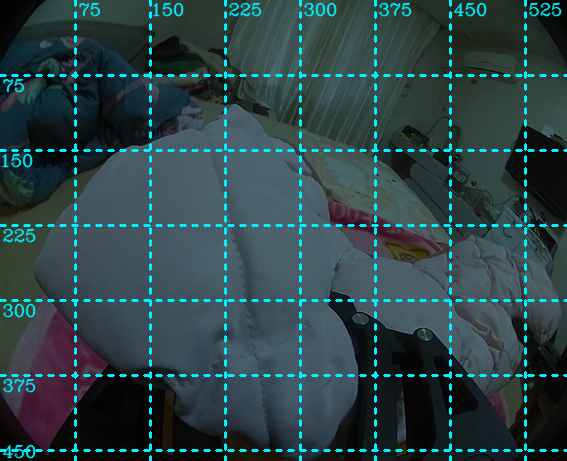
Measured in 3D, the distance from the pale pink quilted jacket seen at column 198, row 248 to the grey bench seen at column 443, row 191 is 2.1 metres.
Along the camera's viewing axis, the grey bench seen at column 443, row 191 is 1.5 metres out.
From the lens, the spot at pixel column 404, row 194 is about 1.1 metres away.
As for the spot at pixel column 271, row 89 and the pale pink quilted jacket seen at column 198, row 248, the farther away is the spot at pixel column 271, row 89.
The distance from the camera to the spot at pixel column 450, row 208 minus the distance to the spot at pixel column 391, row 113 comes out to -0.8 metres.
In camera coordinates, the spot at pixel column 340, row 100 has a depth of 2.2 metres.
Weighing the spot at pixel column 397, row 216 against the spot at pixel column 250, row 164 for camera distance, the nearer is the spot at pixel column 250, row 164.
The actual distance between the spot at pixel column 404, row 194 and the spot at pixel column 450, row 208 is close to 0.8 metres.
